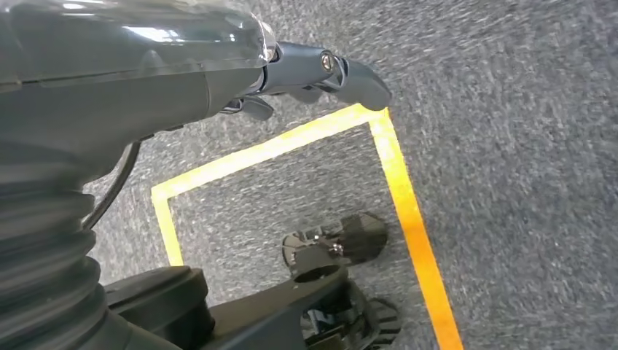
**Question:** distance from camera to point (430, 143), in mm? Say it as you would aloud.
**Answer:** two hundred seventy-six millimetres

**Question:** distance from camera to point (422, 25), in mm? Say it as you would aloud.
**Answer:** two hundred seventy-nine millimetres

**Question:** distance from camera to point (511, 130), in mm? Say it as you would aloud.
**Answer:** two hundred fifty-three millimetres

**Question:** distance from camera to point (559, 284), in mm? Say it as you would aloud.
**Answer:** two hundred forty-two millimetres

